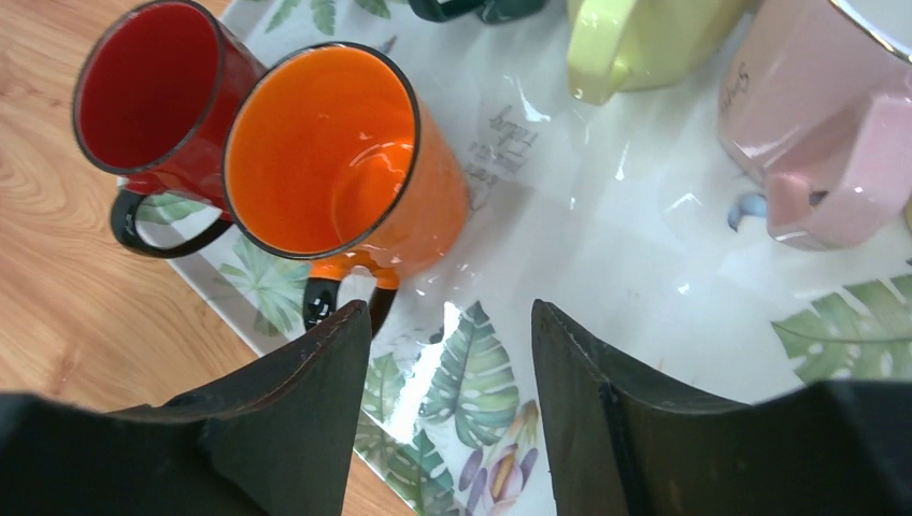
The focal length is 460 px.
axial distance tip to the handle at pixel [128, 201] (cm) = 7.2
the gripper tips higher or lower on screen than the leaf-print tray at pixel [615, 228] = lower
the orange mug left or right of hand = left
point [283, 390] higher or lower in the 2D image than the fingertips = lower
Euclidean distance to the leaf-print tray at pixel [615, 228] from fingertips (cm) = 12.1
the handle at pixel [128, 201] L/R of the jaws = left
